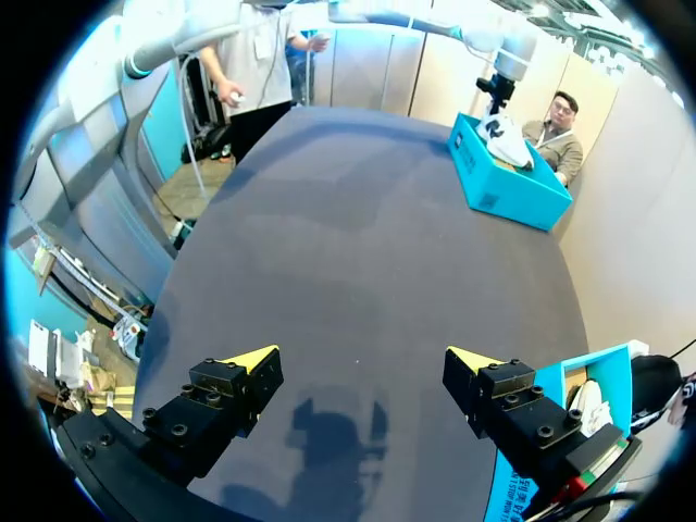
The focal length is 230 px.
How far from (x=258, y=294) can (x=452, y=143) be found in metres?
0.732

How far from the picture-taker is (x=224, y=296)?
0.341 m

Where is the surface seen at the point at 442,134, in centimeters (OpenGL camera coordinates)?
(31.7, 53.5, -77.0)

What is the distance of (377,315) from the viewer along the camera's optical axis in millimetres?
354

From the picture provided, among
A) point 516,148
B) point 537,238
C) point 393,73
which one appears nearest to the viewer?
point 516,148

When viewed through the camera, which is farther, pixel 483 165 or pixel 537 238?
pixel 537 238

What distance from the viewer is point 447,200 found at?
0.527 m

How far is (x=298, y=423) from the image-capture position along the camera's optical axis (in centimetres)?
25.4

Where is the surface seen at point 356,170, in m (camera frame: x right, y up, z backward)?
(-0.018, 0.251, -0.555)

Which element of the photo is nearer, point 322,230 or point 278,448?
point 278,448

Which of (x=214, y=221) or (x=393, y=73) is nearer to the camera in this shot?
(x=214, y=221)

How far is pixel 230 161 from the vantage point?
180.1cm

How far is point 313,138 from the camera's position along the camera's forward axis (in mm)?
640

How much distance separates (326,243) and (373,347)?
0.678 feet

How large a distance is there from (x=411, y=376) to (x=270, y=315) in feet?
0.773

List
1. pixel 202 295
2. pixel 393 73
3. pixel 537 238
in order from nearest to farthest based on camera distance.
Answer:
pixel 202 295, pixel 537 238, pixel 393 73

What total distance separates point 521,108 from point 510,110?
0.138 metres

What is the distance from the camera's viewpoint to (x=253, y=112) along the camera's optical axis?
791 mm

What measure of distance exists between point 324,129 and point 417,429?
848 millimetres

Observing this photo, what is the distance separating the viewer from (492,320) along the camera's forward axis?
0.364 m

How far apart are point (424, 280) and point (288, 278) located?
0.236 meters

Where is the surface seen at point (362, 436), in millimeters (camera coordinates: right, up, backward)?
(-1, -233, -253)

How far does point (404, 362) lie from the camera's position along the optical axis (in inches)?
12.50
